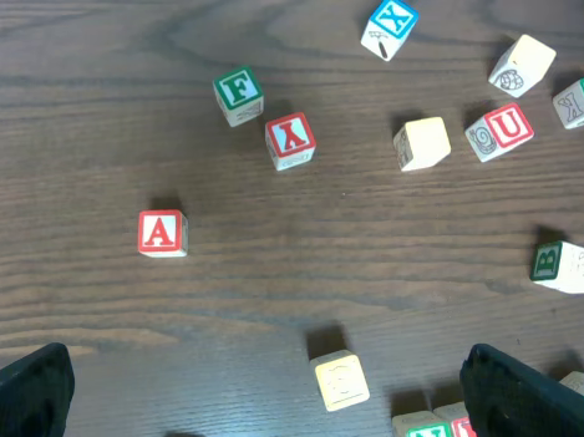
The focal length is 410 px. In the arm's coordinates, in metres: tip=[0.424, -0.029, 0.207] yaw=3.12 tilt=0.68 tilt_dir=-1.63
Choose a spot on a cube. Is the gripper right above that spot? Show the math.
Cube: at (160, 233)
Spot straight below the gripper: (253, 332)
Offset right in the picture: about -0.068 m
Offset up in the picture: about 0.069 m
Picture right, in the arm's axes = (cos(yaw), sin(yaw)) = (cos(3.12), sin(3.12)) = (-1.000, 0.022)
Picture up, in the arm's axes = (-sin(yaw), cos(yaw)) = (-0.022, -1.000)
Move = offset right * picture right + offset up * picture up = -0.068 * (-1.000, 0.022) + 0.069 * (-0.022, -1.000) = (0.066, -0.070) m
Target = tip + move = (0.424, -0.029) + (0.066, -0.070) = (0.490, -0.099) m
Length of the move = sqrt(0.066^2 + (-0.070)^2) = 0.096 m
Lined up (within 0.02 m)? 0.096 >= 0.02, so no
